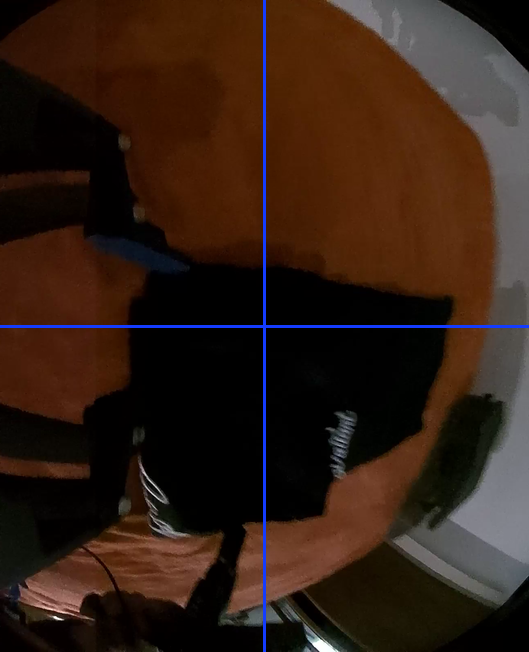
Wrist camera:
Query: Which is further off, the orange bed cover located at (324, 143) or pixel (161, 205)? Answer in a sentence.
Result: That's the orange bed cover located at (324, 143).
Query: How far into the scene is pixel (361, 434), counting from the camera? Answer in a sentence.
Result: I'd say 30.1 centimetres.
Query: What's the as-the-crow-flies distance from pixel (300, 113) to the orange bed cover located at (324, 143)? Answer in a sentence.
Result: I get 4.0 centimetres.
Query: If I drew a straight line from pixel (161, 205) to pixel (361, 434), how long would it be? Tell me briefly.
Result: Close to 35.2 centimetres.
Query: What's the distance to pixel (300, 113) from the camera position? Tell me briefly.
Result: Around 17.7 centimetres.
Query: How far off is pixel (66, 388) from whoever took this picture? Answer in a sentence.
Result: I'd estimate 16.0 centimetres.
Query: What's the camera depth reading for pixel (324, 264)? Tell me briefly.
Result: Approximately 22.8 centimetres.
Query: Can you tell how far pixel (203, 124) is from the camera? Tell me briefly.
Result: About 15.5 centimetres from the camera.
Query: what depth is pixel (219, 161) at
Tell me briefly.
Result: Somewhere near 16.9 centimetres.
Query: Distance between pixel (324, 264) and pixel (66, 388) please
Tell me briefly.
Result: Close to 25.8 centimetres.
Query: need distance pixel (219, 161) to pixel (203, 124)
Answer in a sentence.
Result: That's roughly 4.0 centimetres.
